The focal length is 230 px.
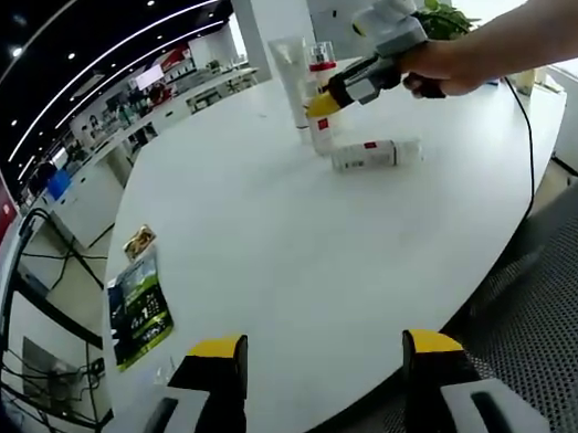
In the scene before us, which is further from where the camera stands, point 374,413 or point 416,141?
point 416,141

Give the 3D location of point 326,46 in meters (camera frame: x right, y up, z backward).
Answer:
(0.048, 0.267, -0.291)

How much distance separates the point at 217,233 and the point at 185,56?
19.281ft

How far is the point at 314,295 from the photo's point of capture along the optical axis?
182 mm

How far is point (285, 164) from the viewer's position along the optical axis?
34.5 centimetres

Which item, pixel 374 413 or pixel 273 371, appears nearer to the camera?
pixel 374 413

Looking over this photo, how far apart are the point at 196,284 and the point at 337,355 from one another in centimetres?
16.0

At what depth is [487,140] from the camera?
26.5cm

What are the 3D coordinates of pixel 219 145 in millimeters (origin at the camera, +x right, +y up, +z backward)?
(-161, 161, -497)

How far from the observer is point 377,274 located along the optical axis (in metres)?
0.18

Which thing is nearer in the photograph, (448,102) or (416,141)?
(416,141)

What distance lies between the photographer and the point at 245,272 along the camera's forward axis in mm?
221

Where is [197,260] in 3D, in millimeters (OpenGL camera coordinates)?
(-107, -49, -252)

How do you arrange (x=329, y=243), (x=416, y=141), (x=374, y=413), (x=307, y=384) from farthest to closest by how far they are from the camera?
(x=416, y=141) → (x=329, y=243) → (x=307, y=384) → (x=374, y=413)

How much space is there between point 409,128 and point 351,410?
15.56 inches

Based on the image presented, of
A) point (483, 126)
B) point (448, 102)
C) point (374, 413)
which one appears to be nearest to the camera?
point (374, 413)

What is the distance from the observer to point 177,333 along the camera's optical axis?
18.9 cm

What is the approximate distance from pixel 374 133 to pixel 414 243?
23.3 cm

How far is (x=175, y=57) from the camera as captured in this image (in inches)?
158.39

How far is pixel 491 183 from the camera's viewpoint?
0.666 ft

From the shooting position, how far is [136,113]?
3.68m

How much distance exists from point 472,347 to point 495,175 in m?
0.23

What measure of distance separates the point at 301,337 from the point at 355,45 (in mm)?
3388
